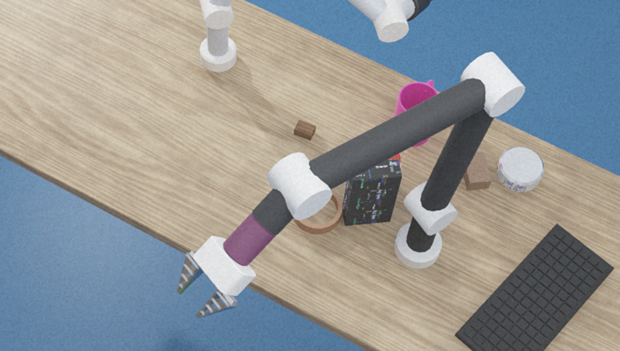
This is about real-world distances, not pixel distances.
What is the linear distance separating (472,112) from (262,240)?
1.130 feet

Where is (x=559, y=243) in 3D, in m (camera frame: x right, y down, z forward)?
(0.455, 0.125, 1.856)

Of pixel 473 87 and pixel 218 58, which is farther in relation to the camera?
pixel 218 58

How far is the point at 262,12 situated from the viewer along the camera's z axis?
6.907ft

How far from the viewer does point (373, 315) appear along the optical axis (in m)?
1.78

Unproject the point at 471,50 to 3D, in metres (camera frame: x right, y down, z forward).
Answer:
(0.521, -0.404, 3.278)

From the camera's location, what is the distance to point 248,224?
4.547 ft

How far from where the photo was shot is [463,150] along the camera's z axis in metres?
1.54

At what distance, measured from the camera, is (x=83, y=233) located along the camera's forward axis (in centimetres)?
288.0

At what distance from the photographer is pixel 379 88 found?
202.6cm

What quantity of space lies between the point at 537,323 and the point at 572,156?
14.63 inches

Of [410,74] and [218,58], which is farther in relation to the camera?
[410,74]

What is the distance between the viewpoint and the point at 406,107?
197.3cm

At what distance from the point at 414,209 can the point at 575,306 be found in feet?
1.17

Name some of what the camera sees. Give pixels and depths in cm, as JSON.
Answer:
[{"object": "keyboard", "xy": [537, 296], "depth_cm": 180.1}, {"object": "block", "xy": [304, 130], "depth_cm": 194.4}]

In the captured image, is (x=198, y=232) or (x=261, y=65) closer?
(x=198, y=232)

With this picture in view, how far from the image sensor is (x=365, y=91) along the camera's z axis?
6.629 ft

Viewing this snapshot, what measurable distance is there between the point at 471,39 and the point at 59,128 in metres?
1.72
